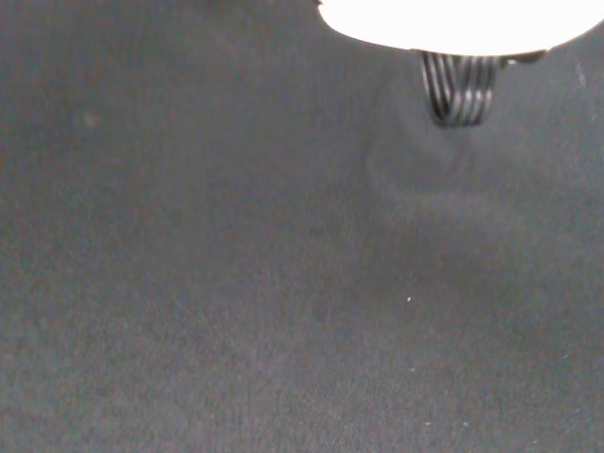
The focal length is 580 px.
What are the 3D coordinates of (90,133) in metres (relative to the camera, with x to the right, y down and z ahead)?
(-0.080, -0.035, 0.223)

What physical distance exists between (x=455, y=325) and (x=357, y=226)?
5.3 centimetres

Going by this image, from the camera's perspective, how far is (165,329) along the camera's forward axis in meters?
0.219

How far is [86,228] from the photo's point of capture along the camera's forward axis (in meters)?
0.221

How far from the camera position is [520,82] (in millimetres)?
225

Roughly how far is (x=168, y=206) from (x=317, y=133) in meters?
0.063

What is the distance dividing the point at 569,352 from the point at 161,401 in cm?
15.4

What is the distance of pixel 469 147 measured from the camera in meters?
0.224

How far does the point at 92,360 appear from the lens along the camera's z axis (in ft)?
0.717

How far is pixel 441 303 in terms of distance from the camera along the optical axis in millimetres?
221

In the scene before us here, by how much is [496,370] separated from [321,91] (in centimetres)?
12.5

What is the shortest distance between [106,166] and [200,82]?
0.157 feet

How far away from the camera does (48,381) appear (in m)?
0.218

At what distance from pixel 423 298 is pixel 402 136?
6.3 cm

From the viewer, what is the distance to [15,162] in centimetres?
22.2

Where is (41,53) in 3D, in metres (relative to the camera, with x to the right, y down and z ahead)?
(-0.099, -0.066, 0.224)

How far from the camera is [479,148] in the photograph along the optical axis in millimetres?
224

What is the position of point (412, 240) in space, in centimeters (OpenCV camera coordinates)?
(4.2, 0.5, 22.2)
